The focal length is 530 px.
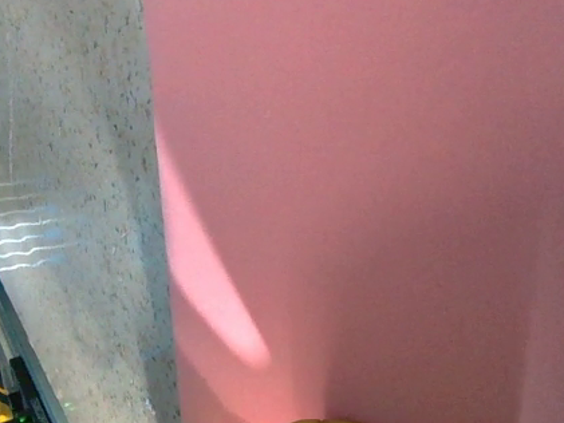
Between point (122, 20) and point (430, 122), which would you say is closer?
point (430, 122)

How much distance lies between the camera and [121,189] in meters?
0.17

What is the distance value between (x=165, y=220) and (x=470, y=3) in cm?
10.4

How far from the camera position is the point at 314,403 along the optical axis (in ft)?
0.33

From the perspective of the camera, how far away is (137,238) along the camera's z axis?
168mm

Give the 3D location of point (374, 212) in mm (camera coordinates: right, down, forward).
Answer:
(14, 0, 79)

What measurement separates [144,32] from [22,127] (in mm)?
189

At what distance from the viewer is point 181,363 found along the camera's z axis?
152 millimetres

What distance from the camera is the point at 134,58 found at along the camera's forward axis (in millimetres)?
146

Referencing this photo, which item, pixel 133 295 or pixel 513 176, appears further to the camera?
pixel 133 295

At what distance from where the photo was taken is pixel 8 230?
408 millimetres

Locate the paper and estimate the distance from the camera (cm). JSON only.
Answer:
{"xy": [395, 167], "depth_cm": 7.5}

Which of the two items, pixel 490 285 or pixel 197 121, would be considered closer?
pixel 490 285

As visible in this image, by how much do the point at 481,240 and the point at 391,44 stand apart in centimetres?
2.9

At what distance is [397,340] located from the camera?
79mm

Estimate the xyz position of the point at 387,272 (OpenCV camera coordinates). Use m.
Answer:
(0.016, 0.009, 0.079)

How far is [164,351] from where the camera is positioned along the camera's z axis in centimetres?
16.6

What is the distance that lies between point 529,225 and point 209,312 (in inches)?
3.53
